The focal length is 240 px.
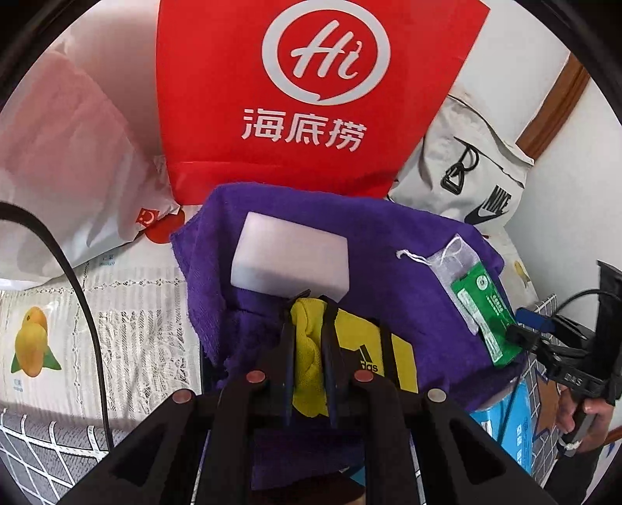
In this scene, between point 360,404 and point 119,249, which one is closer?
point 360,404

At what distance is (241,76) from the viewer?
113mm

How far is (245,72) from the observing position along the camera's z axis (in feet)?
0.363

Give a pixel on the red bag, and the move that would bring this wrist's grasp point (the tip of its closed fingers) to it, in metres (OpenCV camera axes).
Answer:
(311, 89), offset (0.003, -0.159, 0.000)

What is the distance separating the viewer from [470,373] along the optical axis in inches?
7.52

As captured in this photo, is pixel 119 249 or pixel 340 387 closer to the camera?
pixel 340 387

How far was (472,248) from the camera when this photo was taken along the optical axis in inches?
10.16

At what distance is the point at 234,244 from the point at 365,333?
113 millimetres

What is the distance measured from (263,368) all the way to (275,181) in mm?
167

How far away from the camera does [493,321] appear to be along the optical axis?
21.1 centimetres

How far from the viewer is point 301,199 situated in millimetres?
198

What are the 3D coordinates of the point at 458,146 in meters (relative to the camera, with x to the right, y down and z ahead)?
(0.176, -0.144, 0.209)

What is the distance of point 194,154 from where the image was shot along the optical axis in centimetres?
16.1

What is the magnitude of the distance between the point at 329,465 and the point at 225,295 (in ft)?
0.425

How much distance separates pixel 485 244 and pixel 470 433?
31.2 cm

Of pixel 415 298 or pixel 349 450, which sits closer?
pixel 349 450

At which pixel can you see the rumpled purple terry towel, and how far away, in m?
(389,249), 0.240 m

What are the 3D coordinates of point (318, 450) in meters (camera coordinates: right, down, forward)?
(0.007, 0.110, 0.116)

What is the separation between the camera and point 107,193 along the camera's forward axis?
12.4cm
